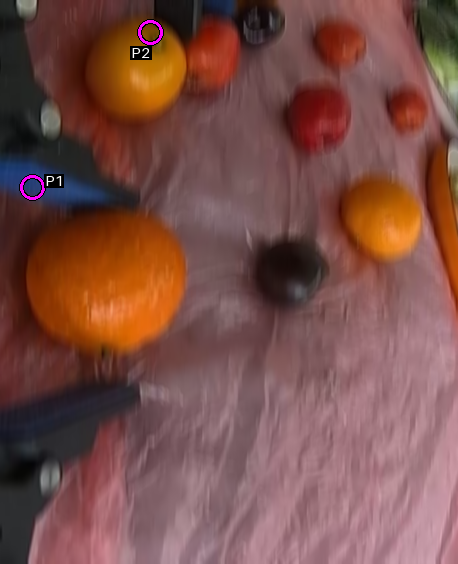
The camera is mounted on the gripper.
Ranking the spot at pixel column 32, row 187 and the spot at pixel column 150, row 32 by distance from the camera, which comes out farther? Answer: the spot at pixel column 150, row 32
